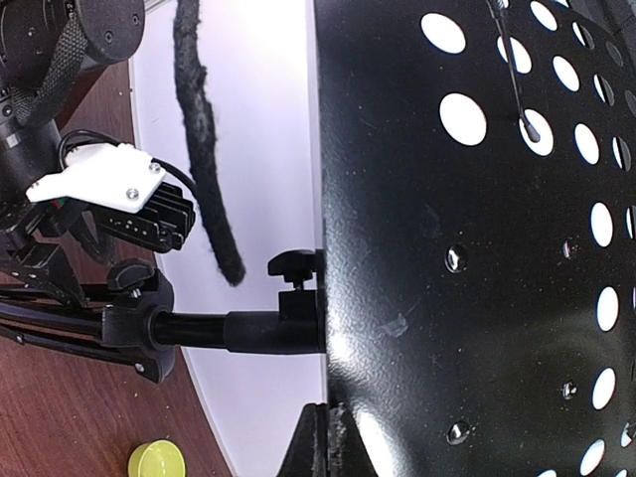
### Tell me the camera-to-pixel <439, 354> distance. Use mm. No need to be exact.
100

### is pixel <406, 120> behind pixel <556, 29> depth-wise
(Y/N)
N

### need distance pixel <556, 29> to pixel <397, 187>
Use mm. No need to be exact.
160

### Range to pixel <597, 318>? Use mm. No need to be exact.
118

